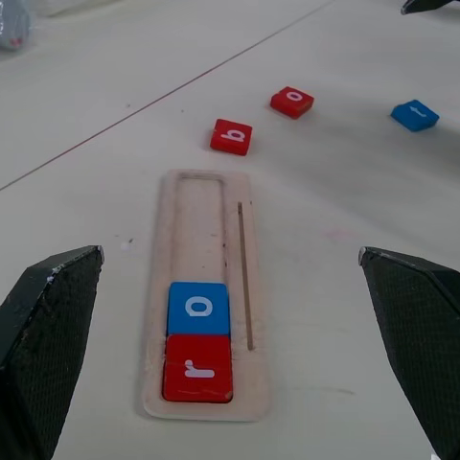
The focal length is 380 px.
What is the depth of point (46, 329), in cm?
6.8
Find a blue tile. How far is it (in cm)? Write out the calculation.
Position in the image: (414, 114)
Endpoints: (398, 104), (430, 127)
Size in pixels = √((430 - 398)² + (127 - 104)²) = 39 px
True size ≈ 3.4 cm
Distance = focal length · true size / size in pixels = 380 · 3.4 / 39 = 33.1 cm
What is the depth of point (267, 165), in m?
0.275
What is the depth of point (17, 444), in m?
0.061
